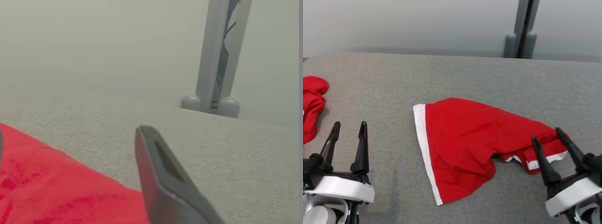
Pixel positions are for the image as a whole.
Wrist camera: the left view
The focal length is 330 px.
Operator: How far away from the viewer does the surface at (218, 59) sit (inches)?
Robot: I'd estimate 27.5 inches.
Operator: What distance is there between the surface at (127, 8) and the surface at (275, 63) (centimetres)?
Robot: Approximately 29.2 centimetres.
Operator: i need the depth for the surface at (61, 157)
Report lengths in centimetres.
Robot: Estimated at 23.3 centimetres.
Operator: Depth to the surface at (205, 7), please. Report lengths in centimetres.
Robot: 64.3 centimetres.
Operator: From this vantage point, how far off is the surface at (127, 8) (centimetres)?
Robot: Roughly 66.7 centimetres from the viewpoint.
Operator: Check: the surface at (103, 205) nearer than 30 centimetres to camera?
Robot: Yes.
